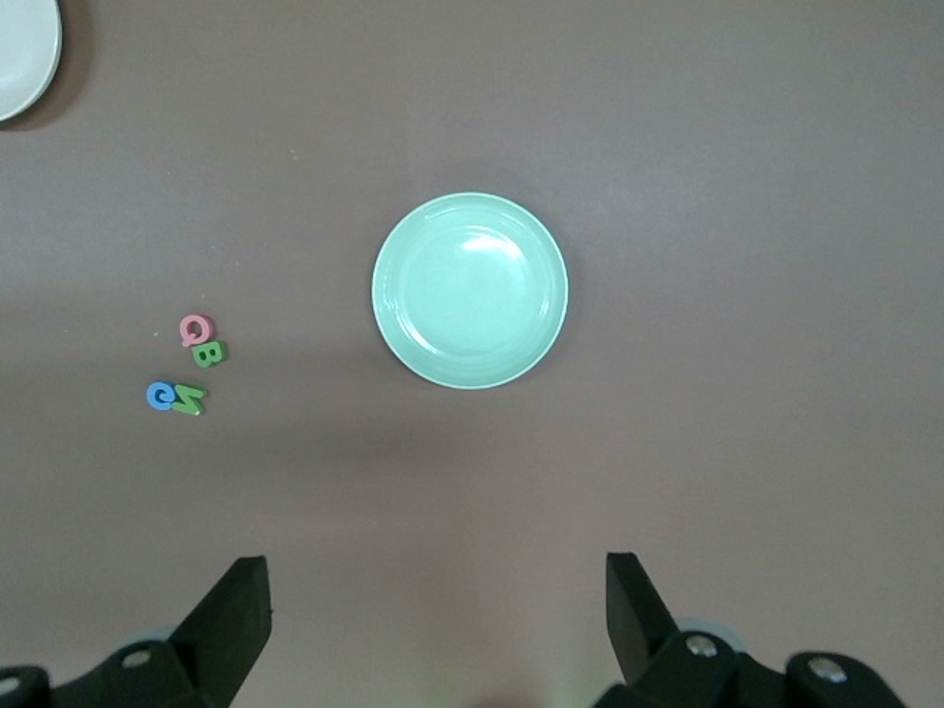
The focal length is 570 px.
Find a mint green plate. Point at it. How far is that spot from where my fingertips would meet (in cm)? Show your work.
Where the fingertips would meet: pixel (437, 564), depth ≈ 16.4 cm
Mint green plate: pixel (469, 291), depth ≈ 59.9 cm
Forward = object depth − fingertip depth = 59.9 − 16.4 = 43.5 cm
Right of the fingertips ≈ 0.5 cm
Down from the fingertips ≈ -12.8 cm
Distance = √(forward² + right² + down²) = √(43.5² + 0.5² + (-12.8)²) = 45.3 cm
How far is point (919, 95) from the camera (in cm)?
55.9
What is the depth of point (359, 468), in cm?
63.6
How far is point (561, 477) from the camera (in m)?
0.63
